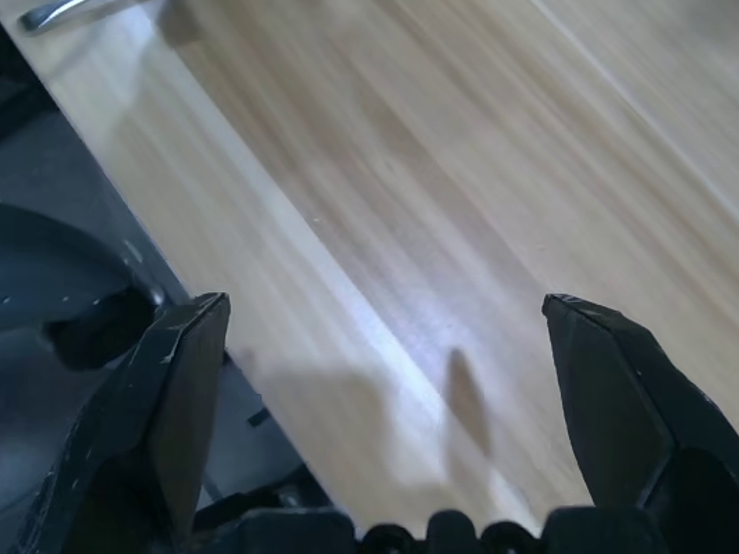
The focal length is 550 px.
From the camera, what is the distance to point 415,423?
200mm

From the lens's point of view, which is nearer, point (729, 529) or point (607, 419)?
point (729, 529)

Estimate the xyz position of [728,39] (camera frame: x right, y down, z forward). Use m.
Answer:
(0.149, -0.099, 0.237)

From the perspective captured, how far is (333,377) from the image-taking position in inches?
7.99

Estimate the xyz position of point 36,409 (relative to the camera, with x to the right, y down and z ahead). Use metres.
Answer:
(-0.506, 0.202, 0.813)

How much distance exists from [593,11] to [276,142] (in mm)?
146

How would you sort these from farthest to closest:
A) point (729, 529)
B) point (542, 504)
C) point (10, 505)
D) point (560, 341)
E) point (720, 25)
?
point (10, 505)
point (720, 25)
point (542, 504)
point (560, 341)
point (729, 529)

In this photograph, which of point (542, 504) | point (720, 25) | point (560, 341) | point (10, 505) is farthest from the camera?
point (10, 505)

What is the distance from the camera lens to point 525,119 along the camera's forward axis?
0.749 feet

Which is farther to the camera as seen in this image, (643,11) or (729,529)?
(643,11)

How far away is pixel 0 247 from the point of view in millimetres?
331

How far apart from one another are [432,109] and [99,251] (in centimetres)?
31.1

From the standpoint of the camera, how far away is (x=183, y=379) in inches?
3.70

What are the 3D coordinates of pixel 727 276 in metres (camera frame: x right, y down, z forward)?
(0.135, 0.000, 0.214)

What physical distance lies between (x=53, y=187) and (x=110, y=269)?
1.669 feet

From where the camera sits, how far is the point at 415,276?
0.697 feet

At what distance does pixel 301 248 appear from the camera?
0.702ft

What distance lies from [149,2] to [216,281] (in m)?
0.131

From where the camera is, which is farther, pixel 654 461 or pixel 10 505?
pixel 10 505

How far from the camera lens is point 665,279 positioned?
0.214m

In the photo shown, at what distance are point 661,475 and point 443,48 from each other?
0.648 ft

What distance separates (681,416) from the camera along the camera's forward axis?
0.278 feet

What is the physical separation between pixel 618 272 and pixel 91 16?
0.244 m
